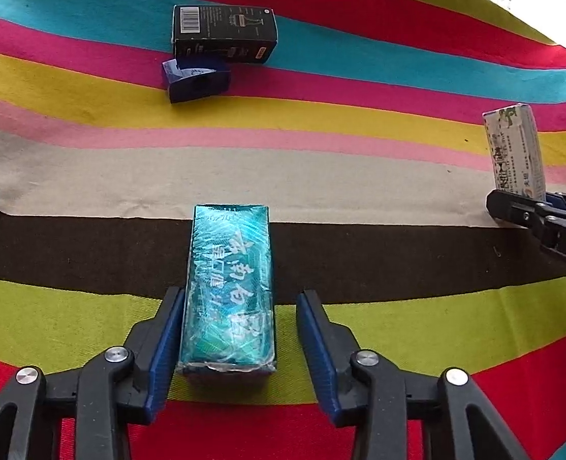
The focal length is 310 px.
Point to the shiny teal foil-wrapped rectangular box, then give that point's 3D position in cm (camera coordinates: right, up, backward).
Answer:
[230,290], at (-1.7, -2.1, -10.4)

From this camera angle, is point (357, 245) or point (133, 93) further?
point (133, 93)

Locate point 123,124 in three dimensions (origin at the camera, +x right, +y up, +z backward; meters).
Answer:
(-0.111, 0.075, -0.192)

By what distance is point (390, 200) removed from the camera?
0.179 meters

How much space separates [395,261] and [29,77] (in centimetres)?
28.0

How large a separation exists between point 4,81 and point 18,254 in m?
0.143

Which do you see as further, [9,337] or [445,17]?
[445,17]

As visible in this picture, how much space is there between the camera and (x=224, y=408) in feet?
0.330

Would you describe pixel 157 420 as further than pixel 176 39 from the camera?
No

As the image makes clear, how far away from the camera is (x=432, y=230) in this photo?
0.169 m

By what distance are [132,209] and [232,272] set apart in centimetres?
7.9

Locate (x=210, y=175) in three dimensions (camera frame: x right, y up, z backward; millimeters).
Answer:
(-41, 31, -173)

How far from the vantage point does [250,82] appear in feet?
0.780

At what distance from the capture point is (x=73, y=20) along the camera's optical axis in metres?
0.187

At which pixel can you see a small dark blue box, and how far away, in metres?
(197,80), 0.207 metres

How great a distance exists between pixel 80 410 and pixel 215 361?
0.151 feet

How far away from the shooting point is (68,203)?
0.146 metres

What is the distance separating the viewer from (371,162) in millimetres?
200

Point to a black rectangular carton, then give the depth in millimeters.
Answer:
(224, 34), 200 millimeters

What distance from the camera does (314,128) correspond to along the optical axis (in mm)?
215
